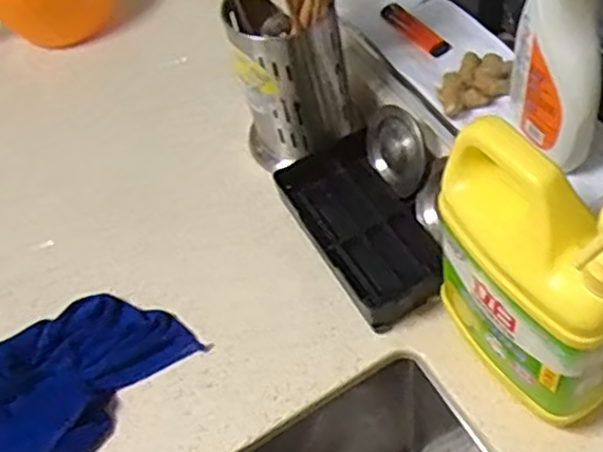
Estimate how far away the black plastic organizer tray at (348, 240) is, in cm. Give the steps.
Edges: (314, 153), (419, 307)
Actual size ~ 17.1 cm
Size in the image = sqrt((419 - 314)**2 + (307 - 153)**2) = 186 px
Focal length ~ 720 px
Depth = focal length * actual size / size in the image = 720 * 17.1 / 186 = 66.2 cm
